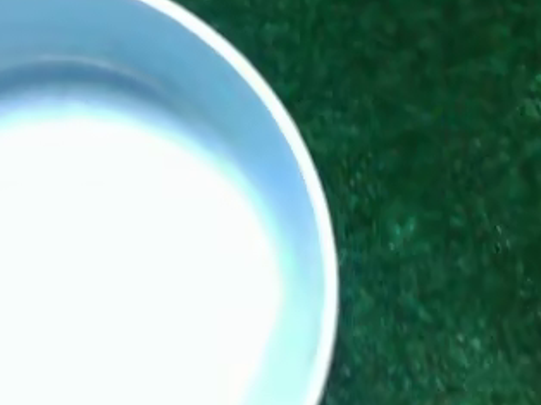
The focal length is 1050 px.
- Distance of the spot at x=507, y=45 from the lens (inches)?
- Approx. 9.6 inches.
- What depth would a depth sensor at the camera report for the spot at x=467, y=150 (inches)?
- Approx. 9.6 inches.
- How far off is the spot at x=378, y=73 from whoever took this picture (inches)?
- Approx. 9.6 inches.
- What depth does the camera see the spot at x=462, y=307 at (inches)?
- Approx. 9.7 inches.
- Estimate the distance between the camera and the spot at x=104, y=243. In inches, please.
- Approx. 9.3 inches.
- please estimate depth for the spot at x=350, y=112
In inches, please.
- Approx. 9.6 inches.
